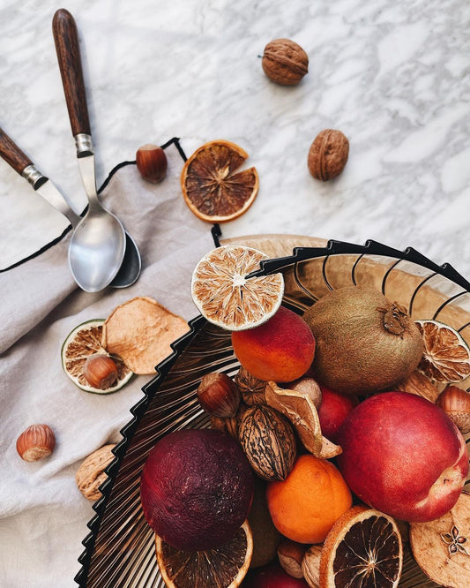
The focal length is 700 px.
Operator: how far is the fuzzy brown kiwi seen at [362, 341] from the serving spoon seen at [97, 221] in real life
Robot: 9.3 inches
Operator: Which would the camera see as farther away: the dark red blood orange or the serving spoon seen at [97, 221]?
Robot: the serving spoon
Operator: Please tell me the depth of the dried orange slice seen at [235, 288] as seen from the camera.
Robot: 15.8 inches
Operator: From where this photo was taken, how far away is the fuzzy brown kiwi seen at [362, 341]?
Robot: 16.1 inches
